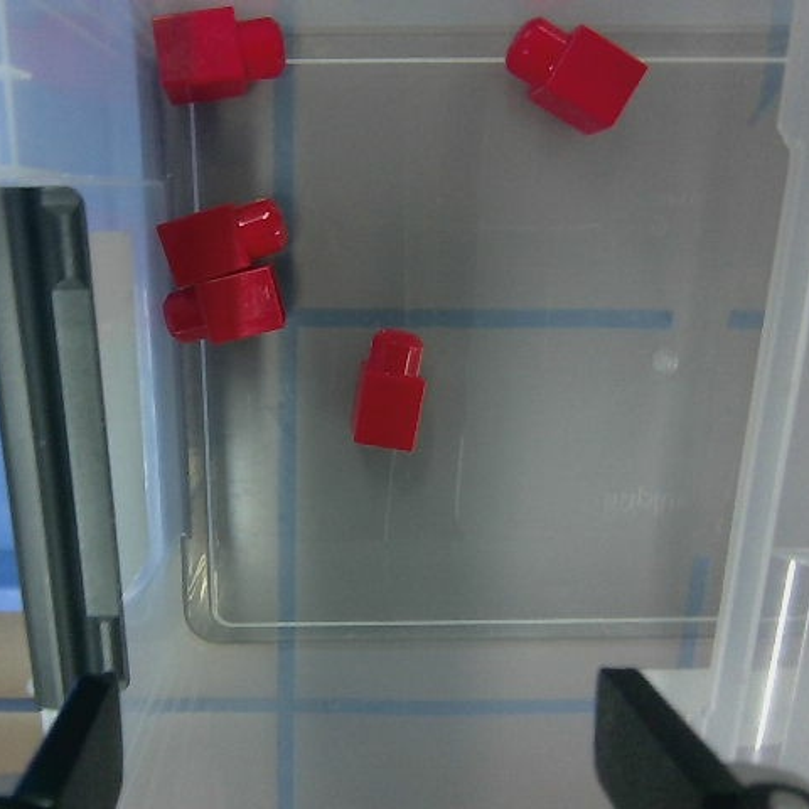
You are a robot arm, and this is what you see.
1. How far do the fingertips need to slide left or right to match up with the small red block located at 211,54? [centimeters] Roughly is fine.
5 centimeters to the left
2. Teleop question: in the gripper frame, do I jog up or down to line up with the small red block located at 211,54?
up
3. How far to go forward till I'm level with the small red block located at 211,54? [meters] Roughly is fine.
0.21 meters
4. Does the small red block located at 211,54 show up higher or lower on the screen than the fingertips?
higher
